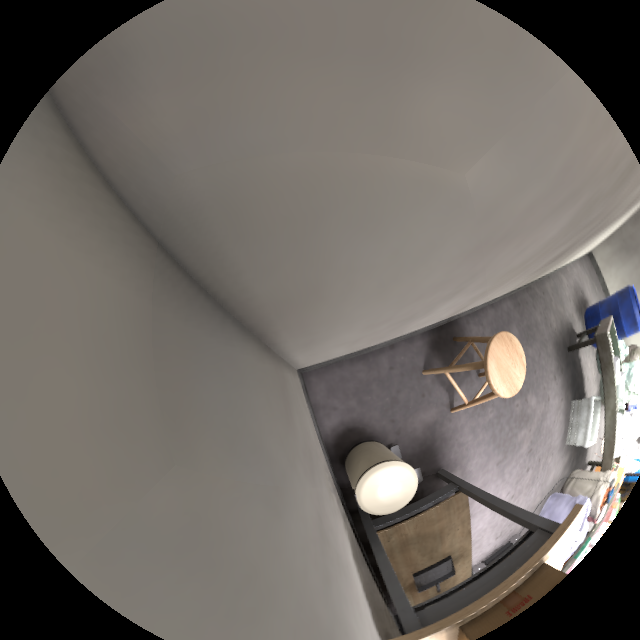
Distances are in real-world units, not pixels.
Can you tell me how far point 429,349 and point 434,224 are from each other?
1.12m

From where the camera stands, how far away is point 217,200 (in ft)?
0.30

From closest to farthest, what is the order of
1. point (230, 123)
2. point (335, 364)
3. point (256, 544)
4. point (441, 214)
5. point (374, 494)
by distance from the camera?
point (230, 123), point (256, 544), point (441, 214), point (374, 494), point (335, 364)

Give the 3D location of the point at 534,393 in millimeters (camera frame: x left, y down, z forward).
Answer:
(-1683, 577, 1002)

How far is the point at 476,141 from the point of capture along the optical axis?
0.08 metres

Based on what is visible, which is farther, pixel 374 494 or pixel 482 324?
pixel 482 324

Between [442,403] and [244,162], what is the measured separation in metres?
1.32

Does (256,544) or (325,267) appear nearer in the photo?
(256,544)

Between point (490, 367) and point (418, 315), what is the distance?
1.386ft

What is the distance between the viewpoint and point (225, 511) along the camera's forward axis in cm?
7.5

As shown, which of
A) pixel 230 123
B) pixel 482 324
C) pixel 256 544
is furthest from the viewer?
pixel 482 324

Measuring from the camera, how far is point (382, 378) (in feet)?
3.52

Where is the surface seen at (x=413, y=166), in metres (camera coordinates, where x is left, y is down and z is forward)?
(-0.059, -0.096, 0.101)

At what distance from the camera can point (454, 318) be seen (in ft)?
3.54

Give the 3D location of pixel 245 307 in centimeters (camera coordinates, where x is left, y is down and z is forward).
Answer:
(8.0, -1.3, 22.1)

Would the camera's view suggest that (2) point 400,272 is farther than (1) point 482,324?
No

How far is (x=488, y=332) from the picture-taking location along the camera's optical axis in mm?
1154

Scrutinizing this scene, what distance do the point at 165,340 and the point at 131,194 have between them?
78mm

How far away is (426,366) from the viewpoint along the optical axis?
1092 millimetres

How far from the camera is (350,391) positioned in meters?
1.05

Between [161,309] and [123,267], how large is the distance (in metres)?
0.03

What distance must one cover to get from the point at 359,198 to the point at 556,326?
2529 millimetres

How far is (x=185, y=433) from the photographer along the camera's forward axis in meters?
0.08
